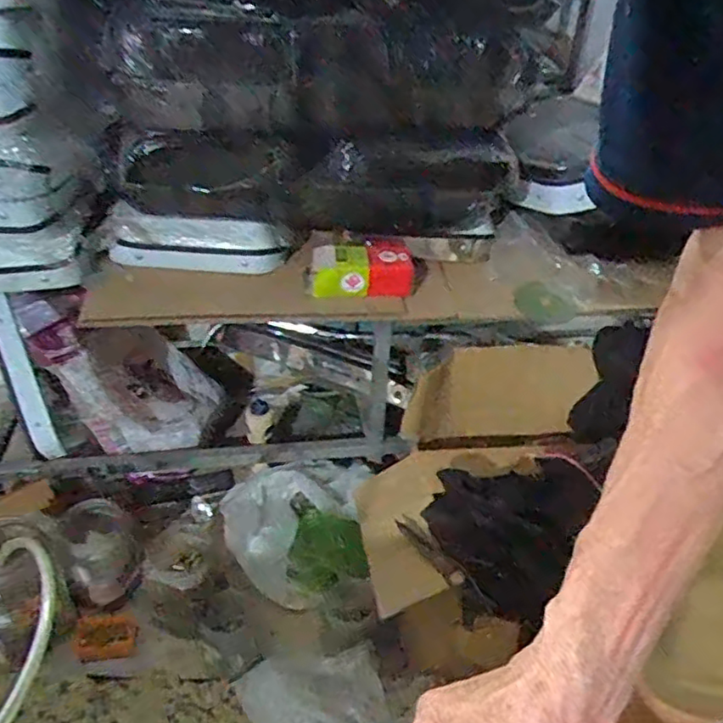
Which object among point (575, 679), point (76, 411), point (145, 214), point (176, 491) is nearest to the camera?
point (575, 679)

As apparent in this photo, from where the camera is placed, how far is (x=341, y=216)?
1.081 meters

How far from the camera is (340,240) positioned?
3.593 ft

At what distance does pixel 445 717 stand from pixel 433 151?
817 mm

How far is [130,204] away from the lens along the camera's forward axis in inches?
40.57

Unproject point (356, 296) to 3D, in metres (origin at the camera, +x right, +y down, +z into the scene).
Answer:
(-0.007, -0.104, 1.033)

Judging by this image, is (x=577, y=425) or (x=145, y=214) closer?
(x=145, y=214)

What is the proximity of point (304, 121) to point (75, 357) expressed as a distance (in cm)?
65.3

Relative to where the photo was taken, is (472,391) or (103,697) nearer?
(103,697)

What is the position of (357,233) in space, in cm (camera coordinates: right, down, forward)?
(-0.6, -21.7, 110.1)

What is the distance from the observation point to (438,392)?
128.8 centimetres

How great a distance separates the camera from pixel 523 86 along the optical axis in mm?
956

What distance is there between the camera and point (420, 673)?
3.597 ft

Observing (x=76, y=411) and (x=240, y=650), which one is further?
(x=76, y=411)

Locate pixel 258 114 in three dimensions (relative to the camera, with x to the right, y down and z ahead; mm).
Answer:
(-152, -363, 954)

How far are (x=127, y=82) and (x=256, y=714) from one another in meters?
0.978

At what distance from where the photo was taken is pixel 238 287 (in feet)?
3.388

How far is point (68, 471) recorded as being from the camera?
1.367 meters

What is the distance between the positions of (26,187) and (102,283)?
0.564 feet

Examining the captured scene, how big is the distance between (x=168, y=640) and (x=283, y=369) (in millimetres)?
825

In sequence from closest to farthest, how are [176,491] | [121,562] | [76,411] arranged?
[121,562] < [76,411] < [176,491]

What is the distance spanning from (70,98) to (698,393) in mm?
871

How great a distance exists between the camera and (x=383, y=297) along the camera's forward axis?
1042mm
